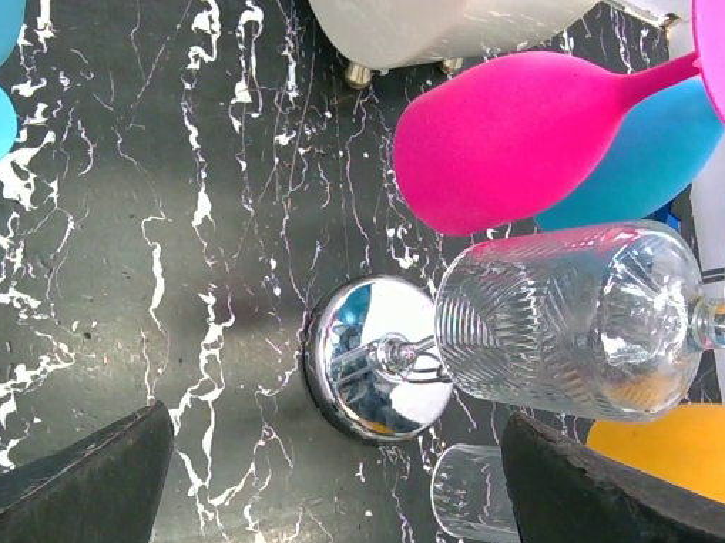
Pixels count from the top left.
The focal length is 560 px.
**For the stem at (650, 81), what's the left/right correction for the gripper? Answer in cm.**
Roughly 11.9 centimetres to the right for the stem at (650, 81).

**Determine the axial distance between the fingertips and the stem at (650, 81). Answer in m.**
That'd be 0.131 metres.

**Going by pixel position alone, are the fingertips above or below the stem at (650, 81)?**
In the photo, the fingertips are below the stem at (650, 81).

